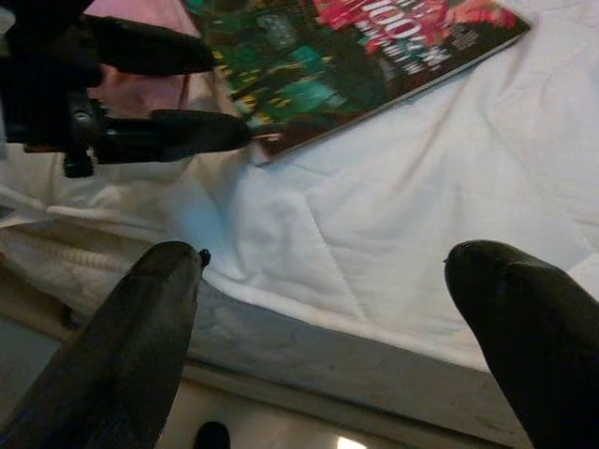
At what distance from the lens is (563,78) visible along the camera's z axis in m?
0.233

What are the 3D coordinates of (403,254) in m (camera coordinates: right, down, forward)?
(0.057, 0.018, 0.209)

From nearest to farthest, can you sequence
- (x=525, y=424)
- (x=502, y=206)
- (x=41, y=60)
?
1. (x=525, y=424)
2. (x=41, y=60)
3. (x=502, y=206)

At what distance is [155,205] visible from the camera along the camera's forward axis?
25.4 centimetres

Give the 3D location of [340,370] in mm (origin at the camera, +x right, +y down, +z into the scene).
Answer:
(35, 128, 327)

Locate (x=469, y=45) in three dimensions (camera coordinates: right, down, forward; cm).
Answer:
(11.2, -11.6, 25.0)

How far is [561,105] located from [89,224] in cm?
32.2

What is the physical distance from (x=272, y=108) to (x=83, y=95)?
107mm

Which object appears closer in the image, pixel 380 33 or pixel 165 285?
pixel 165 285

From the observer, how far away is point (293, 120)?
0.230 meters

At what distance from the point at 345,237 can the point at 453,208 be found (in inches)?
2.39

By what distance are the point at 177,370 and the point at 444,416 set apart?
0.347 metres

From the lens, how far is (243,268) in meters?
0.236

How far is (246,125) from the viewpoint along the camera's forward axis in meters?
0.203

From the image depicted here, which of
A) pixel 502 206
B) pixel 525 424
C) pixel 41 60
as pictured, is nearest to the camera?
pixel 525 424

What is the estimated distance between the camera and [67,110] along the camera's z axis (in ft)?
0.499

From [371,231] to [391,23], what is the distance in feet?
0.491

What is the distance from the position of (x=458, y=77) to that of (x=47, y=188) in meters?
0.287

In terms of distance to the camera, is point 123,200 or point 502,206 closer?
point 502,206

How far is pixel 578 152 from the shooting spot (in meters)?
0.209

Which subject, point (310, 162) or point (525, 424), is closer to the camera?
point (525, 424)

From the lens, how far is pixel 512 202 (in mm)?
204

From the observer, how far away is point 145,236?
0.270 metres
